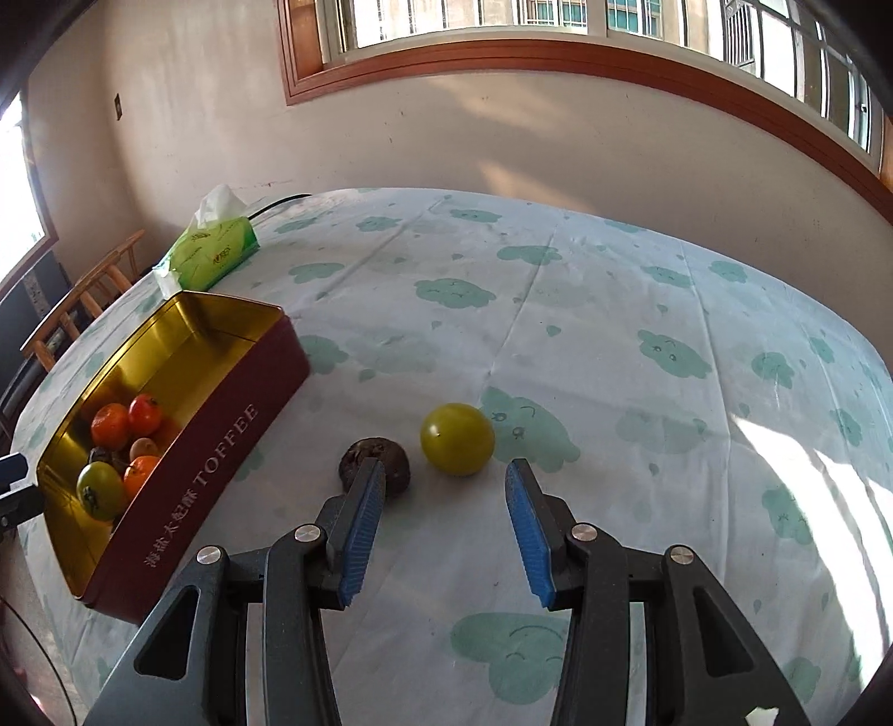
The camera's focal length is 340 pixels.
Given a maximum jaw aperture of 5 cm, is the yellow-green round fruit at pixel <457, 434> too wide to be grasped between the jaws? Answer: no
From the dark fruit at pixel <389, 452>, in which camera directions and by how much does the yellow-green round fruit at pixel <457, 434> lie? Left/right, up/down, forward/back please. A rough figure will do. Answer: 3 cm right, 1 cm up, 1 cm back
